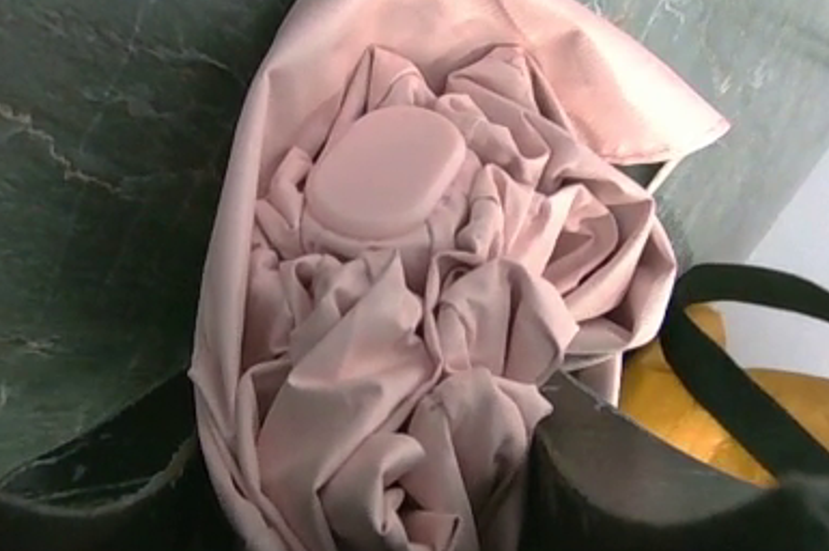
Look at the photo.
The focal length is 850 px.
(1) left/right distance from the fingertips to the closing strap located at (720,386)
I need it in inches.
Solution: right: 7.6 in
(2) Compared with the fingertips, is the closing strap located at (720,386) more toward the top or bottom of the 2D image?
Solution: bottom
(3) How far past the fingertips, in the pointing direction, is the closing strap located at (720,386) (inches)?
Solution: roughly 5.9 in
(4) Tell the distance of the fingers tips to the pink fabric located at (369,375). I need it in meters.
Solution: roughly 0.059 m
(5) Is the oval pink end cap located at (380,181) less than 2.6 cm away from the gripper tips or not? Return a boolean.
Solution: false
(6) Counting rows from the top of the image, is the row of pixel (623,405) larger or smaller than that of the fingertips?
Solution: larger
